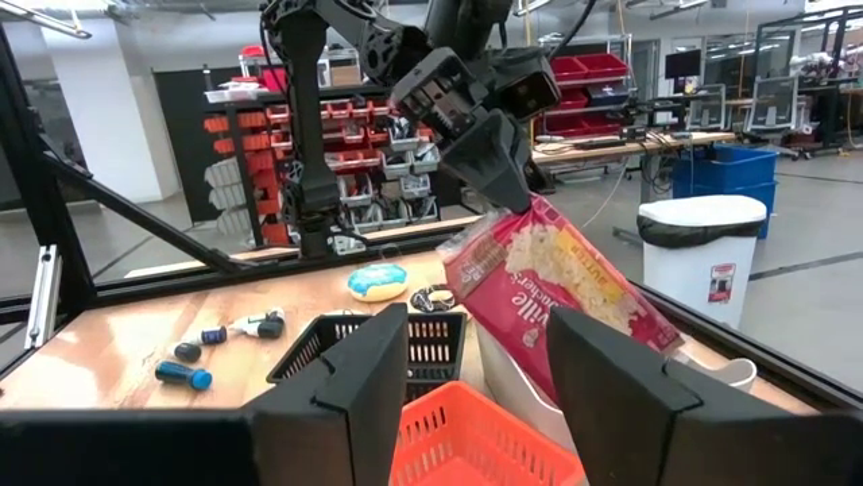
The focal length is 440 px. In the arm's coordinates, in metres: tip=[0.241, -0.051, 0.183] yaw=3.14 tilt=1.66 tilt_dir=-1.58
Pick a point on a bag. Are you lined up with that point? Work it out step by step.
Bag: pixel (553, 292)
Spot straight below the gripper: below the image
Gap right in the image: about 0.059 m
Gap up in the image: about 0.156 m
Image right, in the arm's axes = (cos(yaw), sin(yaw)) = (cos(3.14), sin(3.14)) = (-1.000, 0.002)
Image up, in the arm's axes = (-sin(yaw), cos(yaw)) = (-0.002, -1.000)
Move = gap right * image right + gap up * image up = 0.059 * (-1.000, 0.002) + 0.156 * (-0.002, -1.000) = (-0.059, -0.156) m
New position = tip + move = (0.241, -0.051) + (-0.059, -0.156) = (0.182, -0.207) m
Length of the move = sqrt((-0.059)^2 + (-0.156)^2) = 0.167 m
Lined up (within 0.02 m)? 0.167 >= 0.02, so no
